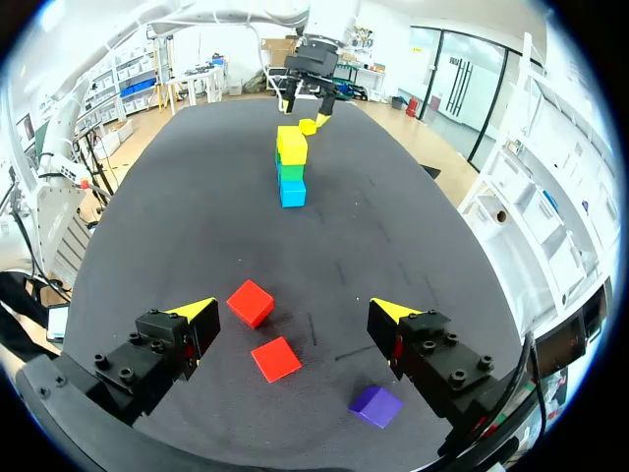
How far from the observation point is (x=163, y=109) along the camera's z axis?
115.98 inches

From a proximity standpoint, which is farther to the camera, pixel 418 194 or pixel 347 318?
pixel 418 194

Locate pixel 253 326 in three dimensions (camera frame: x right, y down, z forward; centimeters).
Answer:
(-4.4, 9.0, 17.3)

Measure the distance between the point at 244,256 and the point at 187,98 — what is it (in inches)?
179.71

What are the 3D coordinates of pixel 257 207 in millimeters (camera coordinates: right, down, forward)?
(-60, -29, 283)

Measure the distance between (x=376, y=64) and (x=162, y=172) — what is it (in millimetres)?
5093

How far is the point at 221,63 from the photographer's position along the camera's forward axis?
2.400 metres

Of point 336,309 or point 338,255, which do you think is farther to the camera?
point 338,255

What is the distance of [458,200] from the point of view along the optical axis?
5.796ft

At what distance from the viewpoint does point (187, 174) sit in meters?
0.323

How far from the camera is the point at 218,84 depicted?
2.403 m

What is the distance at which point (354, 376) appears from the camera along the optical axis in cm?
15.5

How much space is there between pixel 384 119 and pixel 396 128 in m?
0.368

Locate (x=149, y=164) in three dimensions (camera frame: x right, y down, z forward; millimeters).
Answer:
(-322, -138, 341)

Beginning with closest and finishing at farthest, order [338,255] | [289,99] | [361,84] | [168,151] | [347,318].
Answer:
[347,318], [338,255], [168,151], [289,99], [361,84]

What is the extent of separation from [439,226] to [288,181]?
0.262 meters

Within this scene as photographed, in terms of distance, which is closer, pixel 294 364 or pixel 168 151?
pixel 294 364

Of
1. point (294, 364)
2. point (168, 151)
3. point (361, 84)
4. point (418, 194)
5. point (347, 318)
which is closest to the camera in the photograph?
point (294, 364)

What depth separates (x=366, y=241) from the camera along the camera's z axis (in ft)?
0.860

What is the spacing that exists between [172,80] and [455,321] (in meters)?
2.839

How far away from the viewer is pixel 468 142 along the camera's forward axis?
8.566 ft

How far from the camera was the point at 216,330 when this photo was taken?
0.333ft

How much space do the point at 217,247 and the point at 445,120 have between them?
15.513 feet
